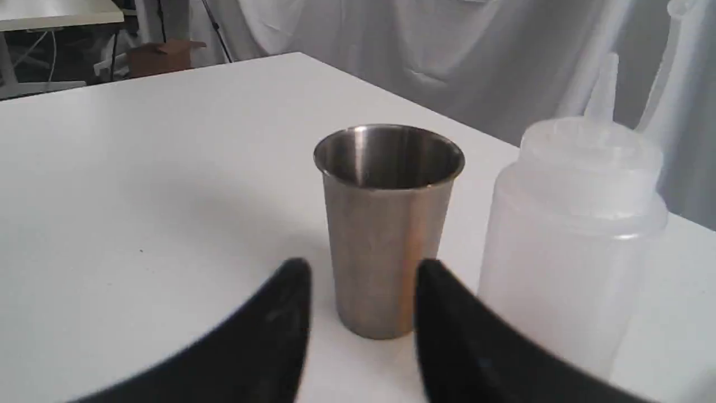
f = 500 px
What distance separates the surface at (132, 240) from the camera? 0.403 metres
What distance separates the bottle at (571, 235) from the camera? 0.199 metres
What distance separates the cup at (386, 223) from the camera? 0.272 metres
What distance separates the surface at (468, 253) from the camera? 0.418 metres
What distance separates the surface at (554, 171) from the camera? 0.200 metres
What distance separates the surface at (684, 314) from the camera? 0.378 metres
